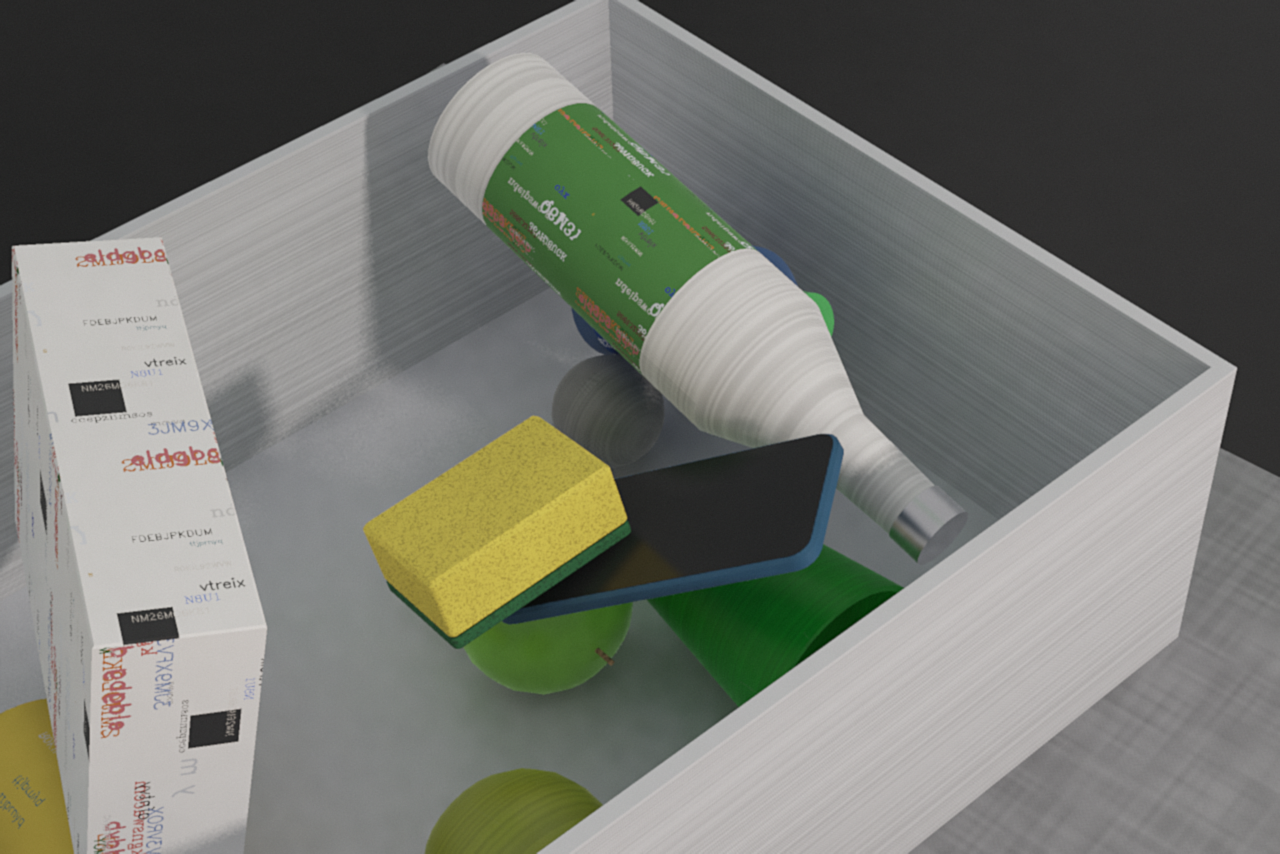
Can you tell me whether the spot at 362,92 or the sponge at pixel 497,530 is closer to the camera? Answer: Looking at the spot at 362,92 and the sponge at pixel 497,530, what sits nearer the lens is the sponge at pixel 497,530.
What is the distance between the camera and the bottle at pixel 670,284? Answer: The photo places the bottle at pixel 670,284 at a depth of 95.7 cm.
Next: the phone at pixel 708,527 or the ball at pixel 609,409, which is closer to the camera? Answer: Between the phone at pixel 708,527 and the ball at pixel 609,409, the one closer to the camera is the phone.
I want to know how far the spot at 469,845 is from the camera. Answer: The camera sees the spot at 469,845 at a depth of 86.1 cm.
Find out if the spot at 992,753 is farther than 50 cm from the camera Answer: yes
Does the spot at 171,564 appear closer to the camera than the spot at 333,662 in this picture? Answer: yes
